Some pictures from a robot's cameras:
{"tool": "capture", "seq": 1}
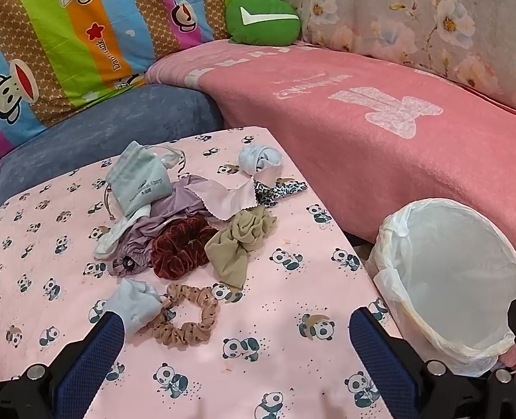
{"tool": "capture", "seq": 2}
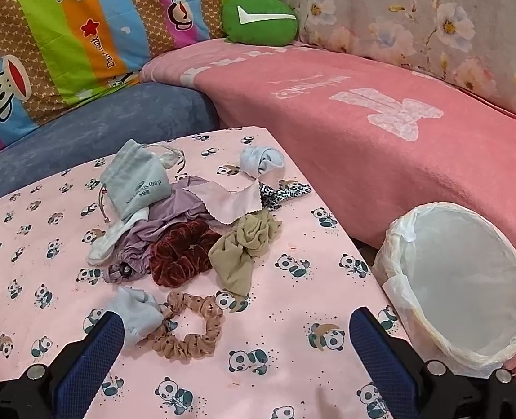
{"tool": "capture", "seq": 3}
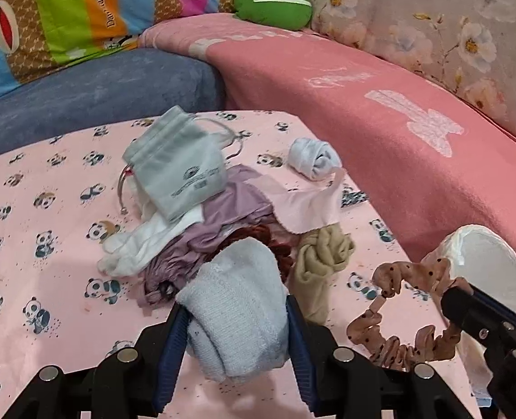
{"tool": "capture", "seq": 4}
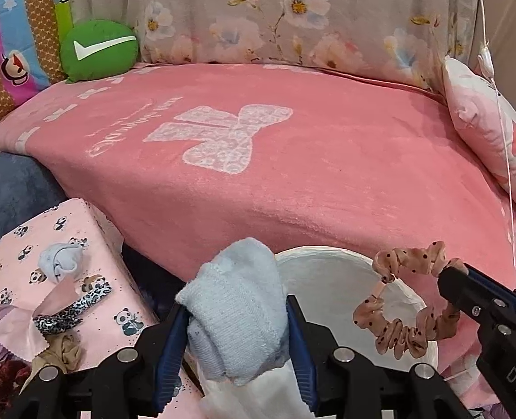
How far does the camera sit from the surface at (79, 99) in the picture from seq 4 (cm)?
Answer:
70.0
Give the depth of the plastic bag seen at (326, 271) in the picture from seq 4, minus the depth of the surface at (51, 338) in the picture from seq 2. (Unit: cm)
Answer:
11.5
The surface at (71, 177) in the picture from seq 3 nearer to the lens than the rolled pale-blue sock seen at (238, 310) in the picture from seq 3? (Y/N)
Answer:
N
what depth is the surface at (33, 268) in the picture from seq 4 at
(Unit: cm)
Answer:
29.5
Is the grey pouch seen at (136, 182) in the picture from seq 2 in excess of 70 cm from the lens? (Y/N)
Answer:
N
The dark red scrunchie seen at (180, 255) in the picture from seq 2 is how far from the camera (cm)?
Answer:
28.0
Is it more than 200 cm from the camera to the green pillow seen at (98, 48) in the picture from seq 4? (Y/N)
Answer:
N
